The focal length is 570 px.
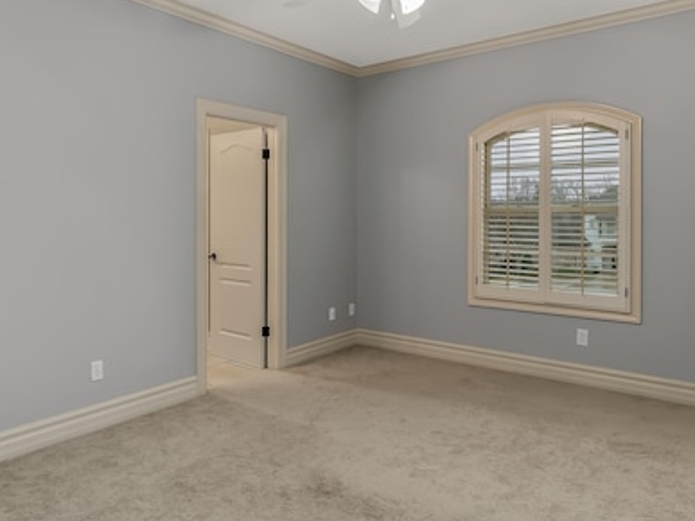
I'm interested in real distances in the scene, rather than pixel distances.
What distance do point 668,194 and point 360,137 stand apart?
9.11ft

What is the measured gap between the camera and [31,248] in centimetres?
318

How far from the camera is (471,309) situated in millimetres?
5019

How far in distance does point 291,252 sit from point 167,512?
2688 mm

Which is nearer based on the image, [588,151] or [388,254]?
[588,151]

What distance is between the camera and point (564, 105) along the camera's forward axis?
4342 mm

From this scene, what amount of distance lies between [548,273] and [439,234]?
103 centimetres

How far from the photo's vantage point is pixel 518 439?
343cm

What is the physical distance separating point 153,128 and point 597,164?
3.24 metres

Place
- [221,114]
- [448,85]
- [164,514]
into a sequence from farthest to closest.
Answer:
[448,85] > [221,114] > [164,514]

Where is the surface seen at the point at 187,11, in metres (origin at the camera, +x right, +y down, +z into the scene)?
(-1.12, -1.75, 3.87)

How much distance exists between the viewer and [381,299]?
5581mm

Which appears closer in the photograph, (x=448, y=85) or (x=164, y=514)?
(x=164, y=514)

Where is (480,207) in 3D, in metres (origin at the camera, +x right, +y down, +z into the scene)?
(1.15, -0.47, 4.90)

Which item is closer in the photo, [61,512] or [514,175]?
[61,512]

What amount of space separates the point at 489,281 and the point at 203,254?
239cm

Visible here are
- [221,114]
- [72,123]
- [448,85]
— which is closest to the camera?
[72,123]

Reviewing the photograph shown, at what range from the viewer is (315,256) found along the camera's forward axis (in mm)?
5237

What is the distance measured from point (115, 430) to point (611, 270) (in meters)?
3.60

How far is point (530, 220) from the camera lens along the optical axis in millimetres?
4644

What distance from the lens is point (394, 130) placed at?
5.36 m

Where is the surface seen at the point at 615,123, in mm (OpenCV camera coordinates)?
(1972, -1019, 4150)

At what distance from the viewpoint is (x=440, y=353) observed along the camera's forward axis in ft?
17.1
